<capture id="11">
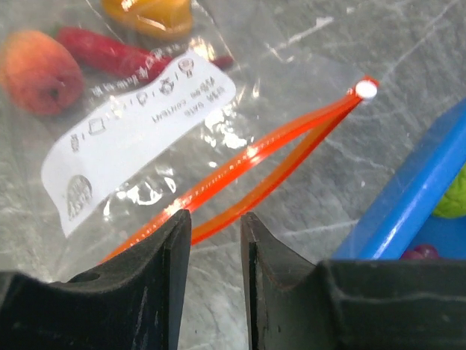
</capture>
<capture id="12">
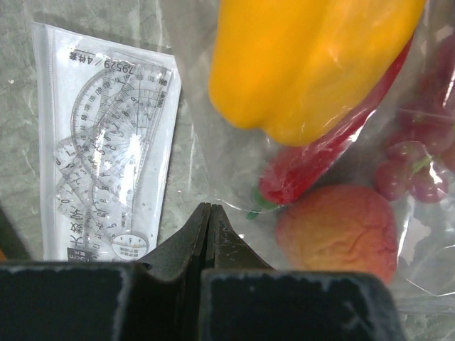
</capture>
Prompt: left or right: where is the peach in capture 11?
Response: left

